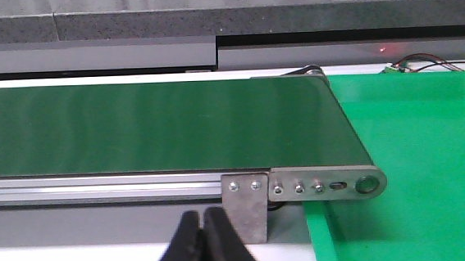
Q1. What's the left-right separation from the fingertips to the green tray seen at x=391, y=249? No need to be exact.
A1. Just about 0.14 meters right.

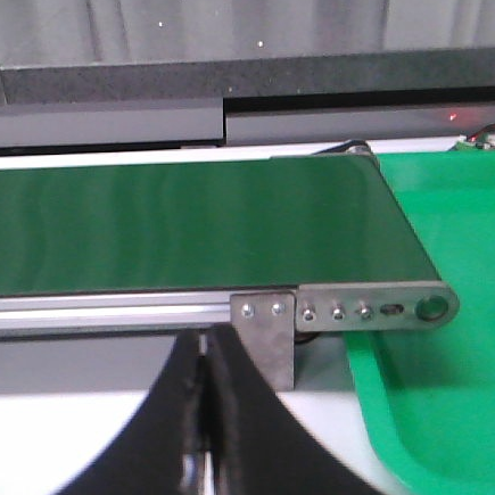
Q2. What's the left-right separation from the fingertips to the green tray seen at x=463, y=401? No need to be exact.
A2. Just about 0.14 meters right.

